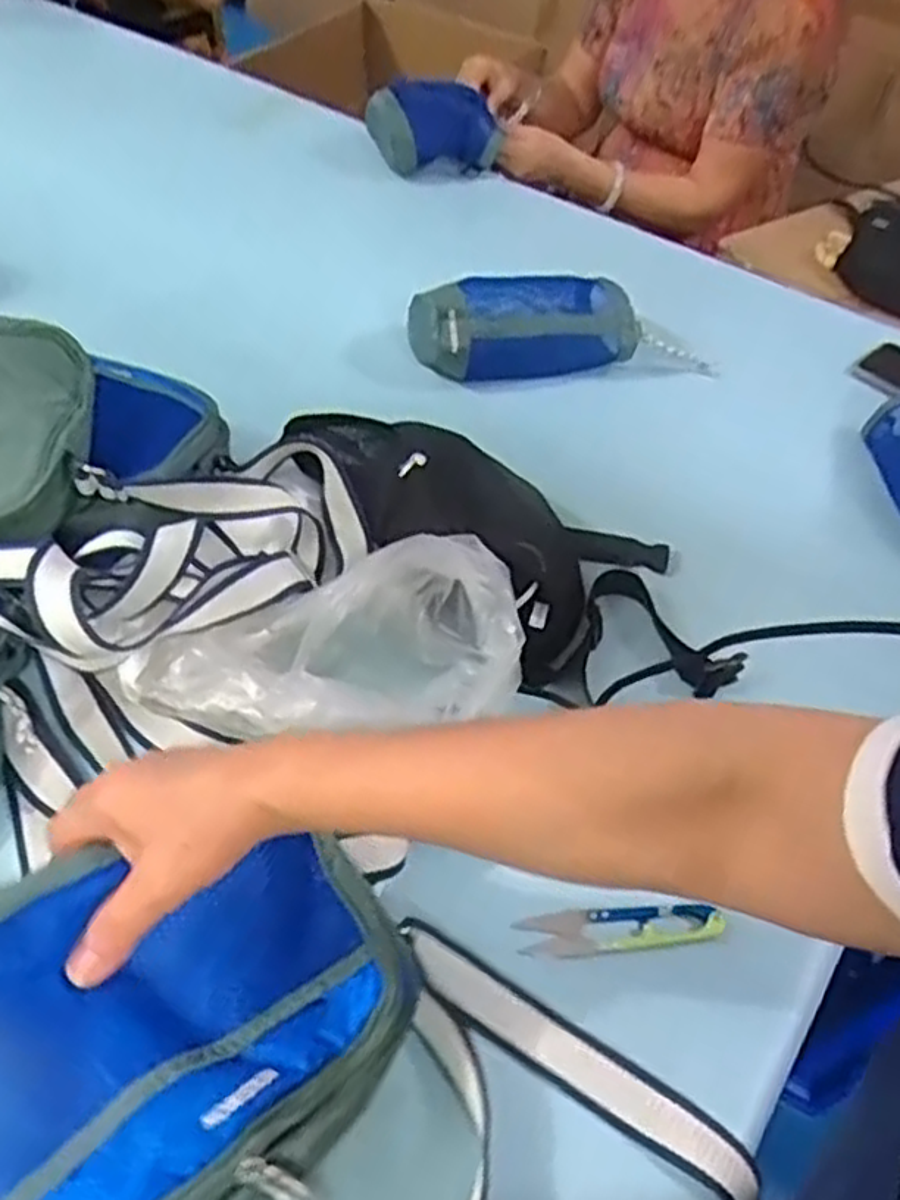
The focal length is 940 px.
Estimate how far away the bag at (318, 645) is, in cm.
59.5
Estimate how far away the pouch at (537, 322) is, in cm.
92.3
